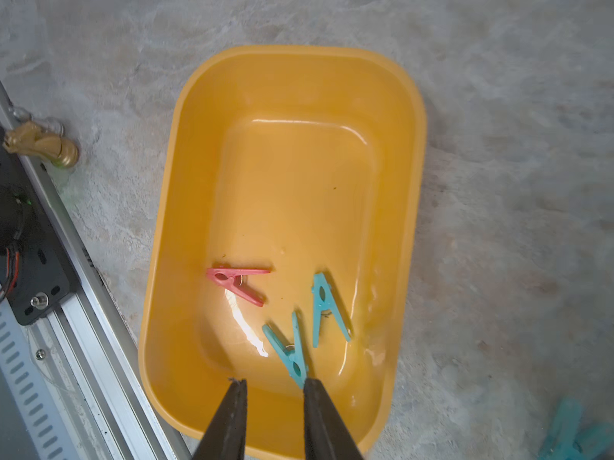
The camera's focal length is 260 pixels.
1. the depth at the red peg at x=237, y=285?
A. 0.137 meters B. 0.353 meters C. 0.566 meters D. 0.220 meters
D
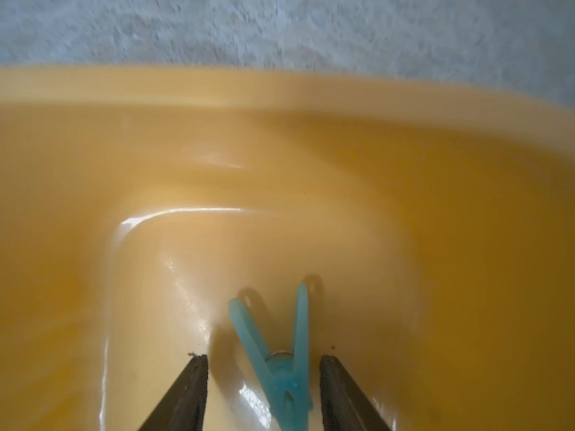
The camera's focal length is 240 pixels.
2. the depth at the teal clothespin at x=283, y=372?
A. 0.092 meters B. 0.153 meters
A
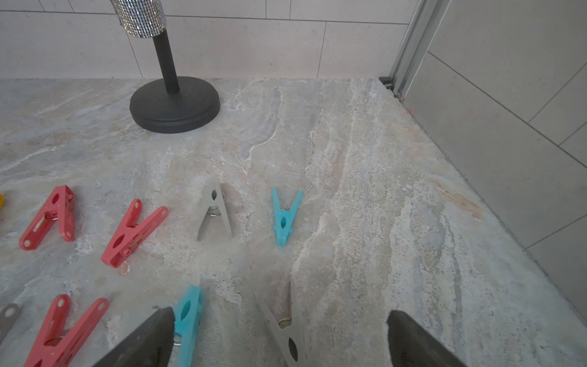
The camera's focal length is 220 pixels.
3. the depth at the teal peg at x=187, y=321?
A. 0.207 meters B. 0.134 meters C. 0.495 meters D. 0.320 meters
B
